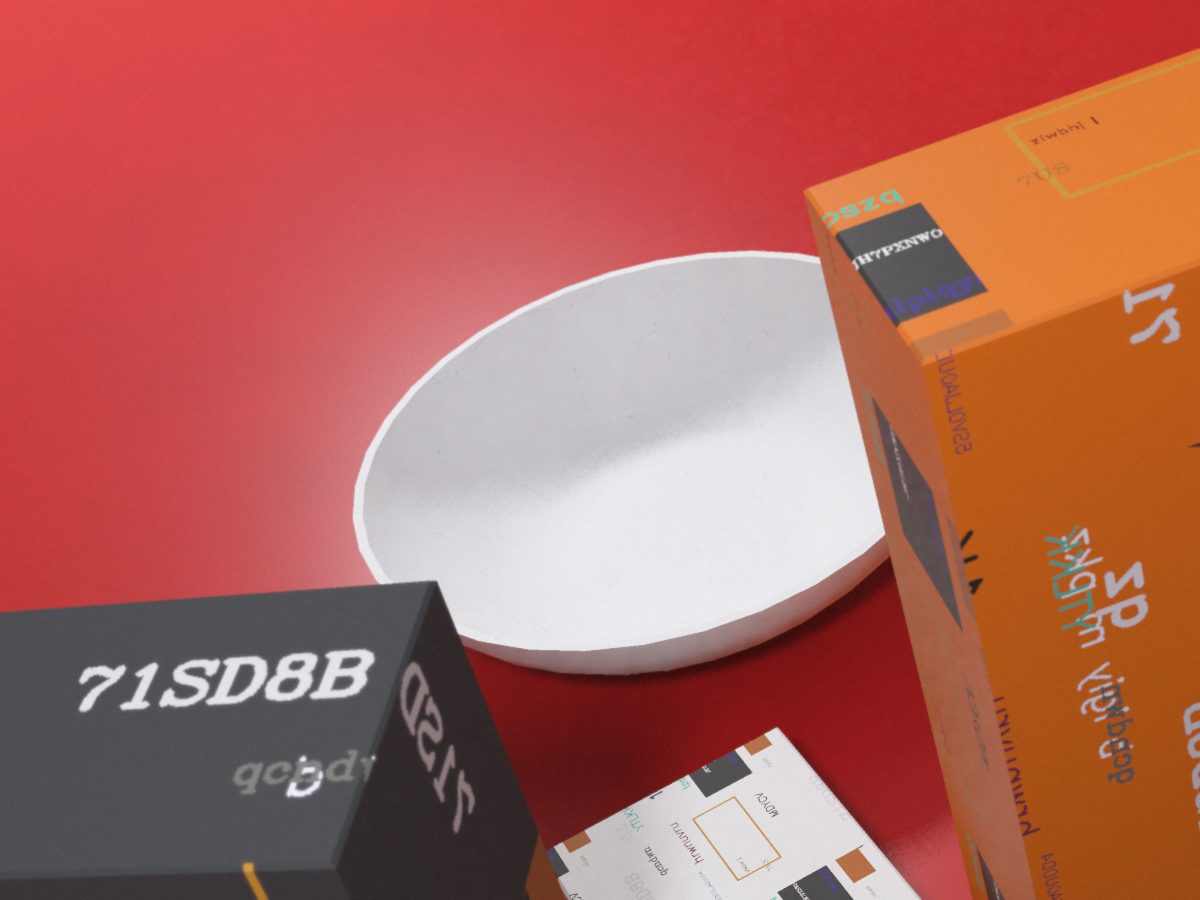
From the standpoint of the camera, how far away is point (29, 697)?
36.2 cm

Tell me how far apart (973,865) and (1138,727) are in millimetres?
99

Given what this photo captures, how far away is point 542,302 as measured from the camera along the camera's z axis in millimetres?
727

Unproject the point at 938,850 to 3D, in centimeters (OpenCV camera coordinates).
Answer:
(8.6, 10.1, 56.0)

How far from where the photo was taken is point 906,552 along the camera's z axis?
43.6cm

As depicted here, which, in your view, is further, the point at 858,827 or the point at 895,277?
the point at 858,827

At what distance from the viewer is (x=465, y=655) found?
1.211 ft

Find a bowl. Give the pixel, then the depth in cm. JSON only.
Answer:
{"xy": [632, 470], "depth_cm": 71.1}

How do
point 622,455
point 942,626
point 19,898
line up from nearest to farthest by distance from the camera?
1. point 19,898
2. point 942,626
3. point 622,455

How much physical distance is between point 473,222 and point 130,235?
0.164 m

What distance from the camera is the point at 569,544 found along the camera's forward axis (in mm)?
689

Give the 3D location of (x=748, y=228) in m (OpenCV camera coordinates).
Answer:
(0.055, -0.082, 0.815)

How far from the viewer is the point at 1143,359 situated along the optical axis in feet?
1.195

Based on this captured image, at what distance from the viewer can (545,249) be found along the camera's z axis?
0.841 m

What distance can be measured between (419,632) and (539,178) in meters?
0.552

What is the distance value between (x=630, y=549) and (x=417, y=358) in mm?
159

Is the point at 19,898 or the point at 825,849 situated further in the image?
the point at 825,849

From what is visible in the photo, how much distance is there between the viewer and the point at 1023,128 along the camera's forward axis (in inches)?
15.81
